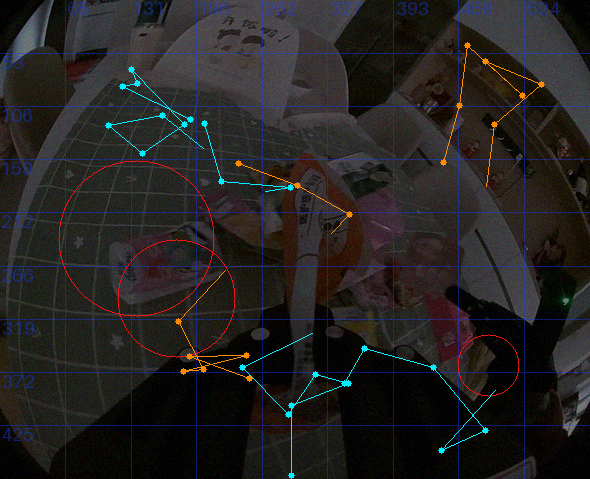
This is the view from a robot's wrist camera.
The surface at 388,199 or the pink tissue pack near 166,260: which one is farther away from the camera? That's the surface at 388,199.
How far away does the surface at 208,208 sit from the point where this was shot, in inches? Roughly 9.1in from the viewpoint.
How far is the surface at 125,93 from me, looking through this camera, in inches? Depth: 11.3in.
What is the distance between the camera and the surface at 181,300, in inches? 7.3in.
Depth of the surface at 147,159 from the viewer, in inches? 9.6in, roughly.
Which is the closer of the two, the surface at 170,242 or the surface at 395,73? Pretty sure it's the surface at 170,242.
